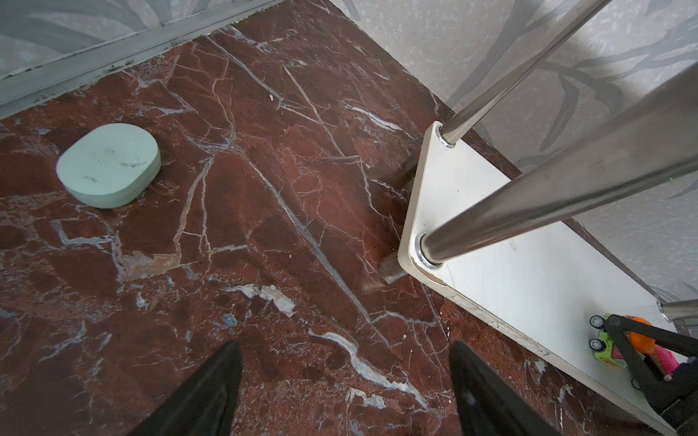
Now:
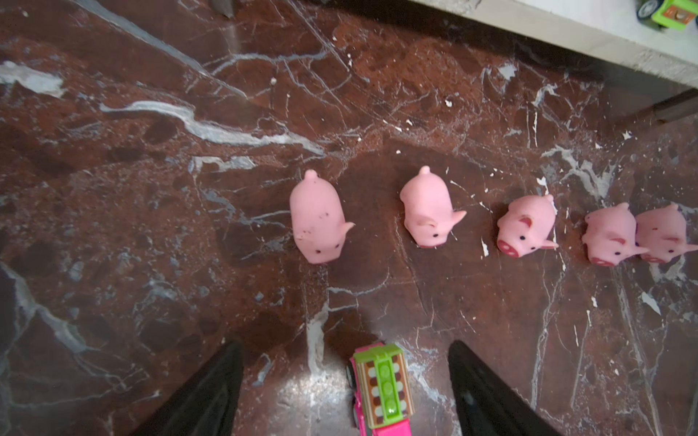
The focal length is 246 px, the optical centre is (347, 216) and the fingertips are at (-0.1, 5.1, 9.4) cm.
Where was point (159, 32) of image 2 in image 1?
[350, 285]
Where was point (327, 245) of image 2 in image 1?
out of view
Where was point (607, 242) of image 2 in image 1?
out of view
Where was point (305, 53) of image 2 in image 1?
[424, 320]
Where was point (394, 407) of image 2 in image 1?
out of view
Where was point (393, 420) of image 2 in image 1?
out of view
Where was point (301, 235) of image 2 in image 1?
out of view
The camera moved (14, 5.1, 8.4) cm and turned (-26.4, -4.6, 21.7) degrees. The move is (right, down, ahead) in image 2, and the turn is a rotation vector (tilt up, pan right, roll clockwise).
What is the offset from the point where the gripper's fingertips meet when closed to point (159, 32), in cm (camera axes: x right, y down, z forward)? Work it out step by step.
Match in image 1: (350, 285)
Lens distortion: small
Corrected for the turn = (350, 285) rotated by (26.4, 4.6, -21.7) degrees = (373, 162)
Parallax in x = 373 - 159 = 214 px
Pixels from centre = 373 - 347 = 26 px
Depth = (focal length * move right - pixels from centre * move ahead) / parallax = (246 * 14 - 26 * 8.4) / 214 = (3444 - 218.4) / 214 = 3225.6 / 214 = 15.1 cm
Right of the camera ≈ -11.7 cm
Down from the camera ≈ -10.6 cm
Offset = (right, down, depth) - fingertips = (-11.7, -10.6, 15.1) - (-0.1, 5.1, 9.4) = (-11.6, -15.7, 5.7) cm
Between the fingers? no
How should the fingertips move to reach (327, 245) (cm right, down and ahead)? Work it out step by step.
Match in image 1: out of view, so can't triangulate
Depth ≈ 13.5 cm
Right of the camera = (x - centre x) * depth / focal length = (327 - 347) * 13.5 / 246 = -1.1 cm
Down from the camera = (y - centre y) * depth / focal length = (245 - 216) * 13.5 / 246 = 1.6 cm
Offset = (right, down, depth) - fingertips = (-1.1, 1.6, 13.5) - (-0.1, 5.1, 9.4) = (-1.0, -3.5, 4.1) cm
Between the fingers? no
